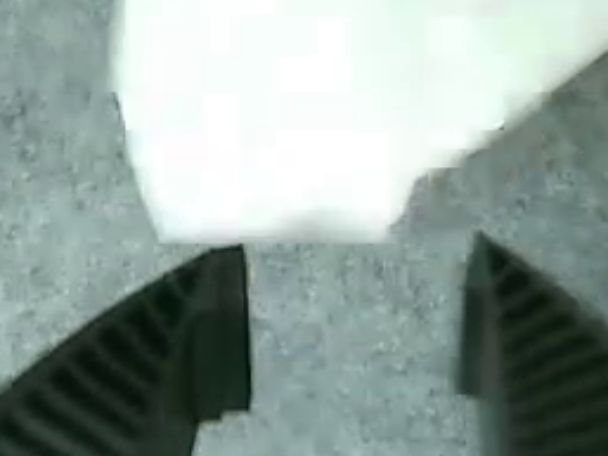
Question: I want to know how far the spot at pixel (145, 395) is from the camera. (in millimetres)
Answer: 106 mm

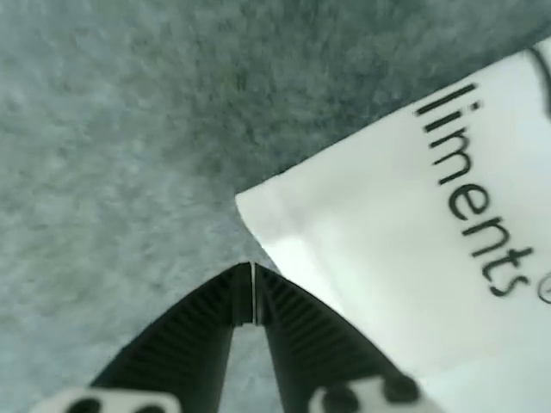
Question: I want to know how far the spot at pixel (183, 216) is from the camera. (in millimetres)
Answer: 152 mm

